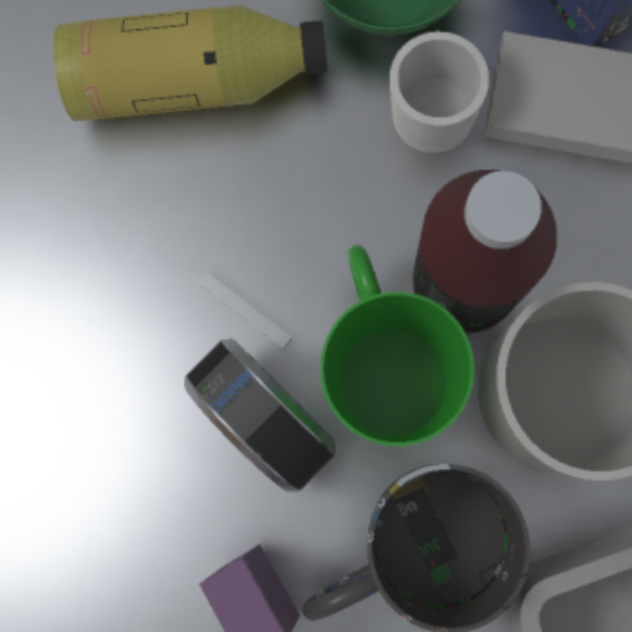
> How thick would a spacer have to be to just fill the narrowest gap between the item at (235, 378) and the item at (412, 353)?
1.1 cm
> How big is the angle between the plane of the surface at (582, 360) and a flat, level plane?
0 degrees
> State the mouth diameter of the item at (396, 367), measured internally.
7.0 cm
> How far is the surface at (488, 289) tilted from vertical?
28 degrees
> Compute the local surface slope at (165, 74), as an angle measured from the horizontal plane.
37 degrees
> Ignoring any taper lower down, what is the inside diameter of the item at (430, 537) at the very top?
7.3 cm
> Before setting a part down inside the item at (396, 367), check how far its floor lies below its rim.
9.4 cm
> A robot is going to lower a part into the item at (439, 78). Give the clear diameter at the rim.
4.5 cm
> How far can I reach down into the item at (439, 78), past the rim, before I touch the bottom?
5.0 cm
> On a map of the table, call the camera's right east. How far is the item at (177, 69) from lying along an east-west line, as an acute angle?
5 degrees
